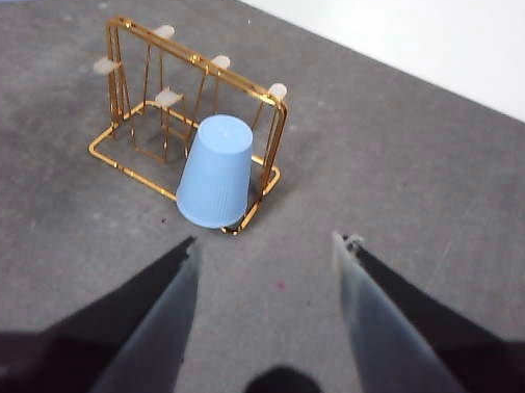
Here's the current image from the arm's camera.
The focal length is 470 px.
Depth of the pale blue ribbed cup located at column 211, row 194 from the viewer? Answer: Close to 489 mm.
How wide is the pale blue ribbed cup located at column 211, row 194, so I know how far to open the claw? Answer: About 67 mm across.
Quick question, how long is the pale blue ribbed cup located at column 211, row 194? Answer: Maybe 126 mm.
